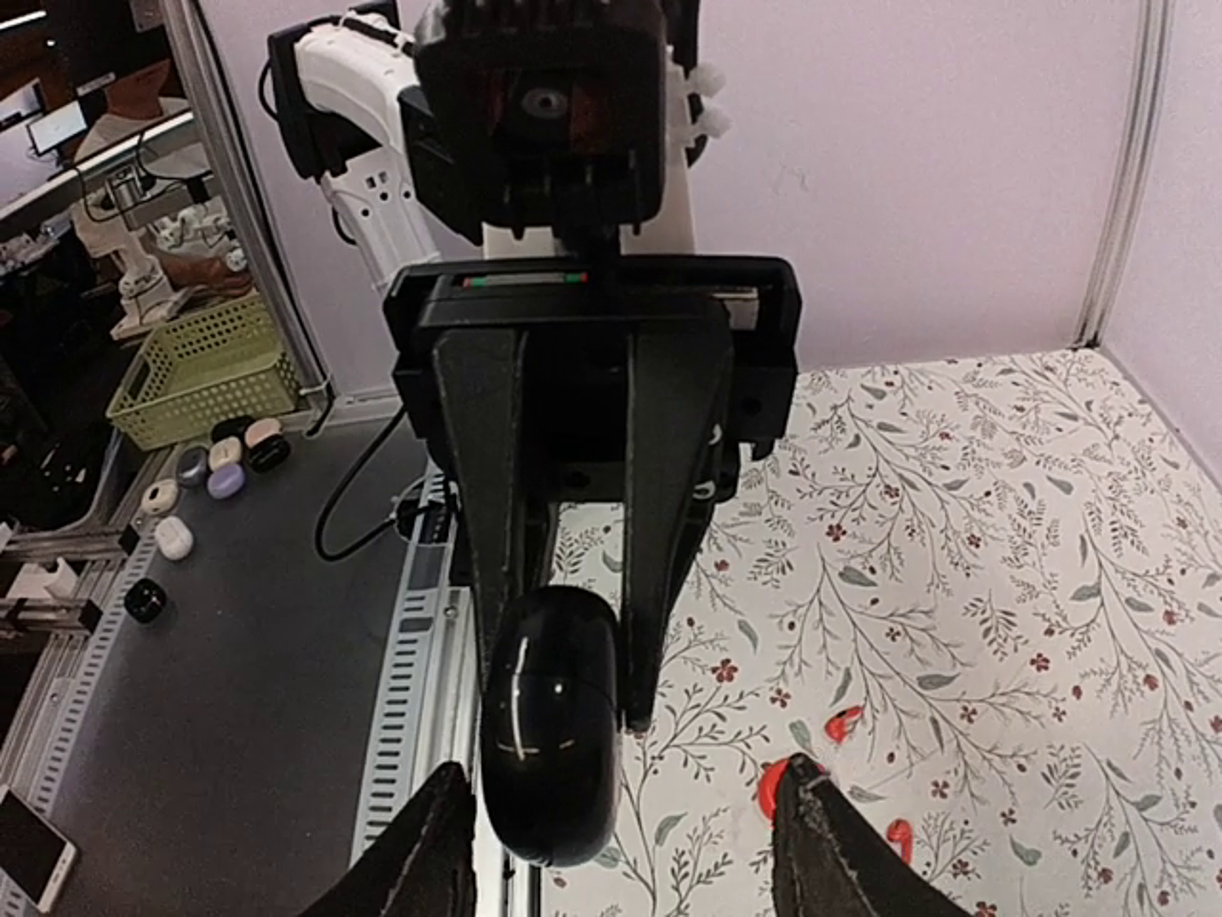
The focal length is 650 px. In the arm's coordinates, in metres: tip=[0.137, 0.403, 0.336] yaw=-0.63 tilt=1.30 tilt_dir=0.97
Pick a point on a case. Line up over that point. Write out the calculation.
Case: at (550, 746)
Going straight down, the gripper lands at: (622, 788)
Gap right in the picture ≈ -0.008 m
Gap up in the picture ≈ 0.001 m
Picture right, in the arm's axes = (cos(yaw), sin(yaw)) = (cos(-0.63), sin(-0.63)) = (0.808, -0.589)
Picture up, in the arm's axes = (-sin(yaw), cos(yaw)) = (0.589, 0.808)
Move = gap right × picture right + gap up × picture up = -0.008 × (0.808, -0.589) + 0.001 × (0.589, 0.808) = (-0.006, 0.006) m
Goal = tip + move = (0.137, 0.403) + (-0.006, 0.006) = (0.131, 0.409) m
Length of the move = √((-0.006)² + 0.006²) = 0.008 m
Lined up before moving (within 0.02 m)? 0.008 < 0.02, so yes
